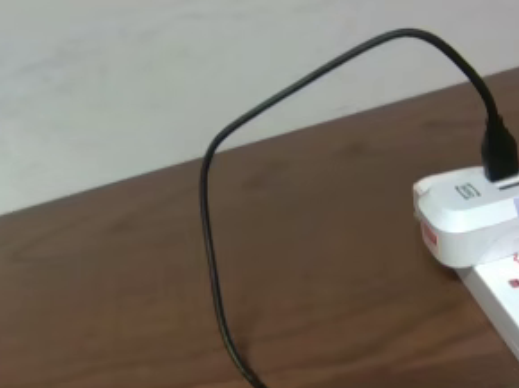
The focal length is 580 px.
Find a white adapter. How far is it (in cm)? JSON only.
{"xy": [484, 219], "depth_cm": 30.1}
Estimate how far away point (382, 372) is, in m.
0.30
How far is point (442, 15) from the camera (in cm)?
52.2
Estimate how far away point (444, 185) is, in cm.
32.9
